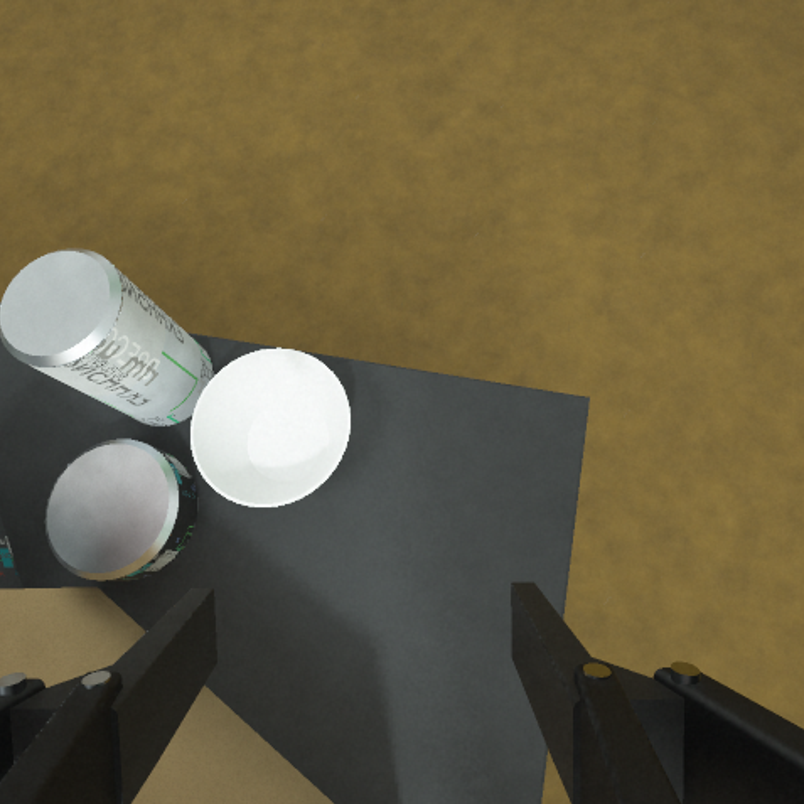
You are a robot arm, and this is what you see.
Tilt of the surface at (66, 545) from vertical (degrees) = 89
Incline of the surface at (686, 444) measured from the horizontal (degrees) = 0
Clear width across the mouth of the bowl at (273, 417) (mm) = 94
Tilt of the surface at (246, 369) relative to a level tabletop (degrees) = 67
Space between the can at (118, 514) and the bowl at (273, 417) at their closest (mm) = 21
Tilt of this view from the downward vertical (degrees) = 18
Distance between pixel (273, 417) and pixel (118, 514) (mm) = 110
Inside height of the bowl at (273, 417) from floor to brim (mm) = 39
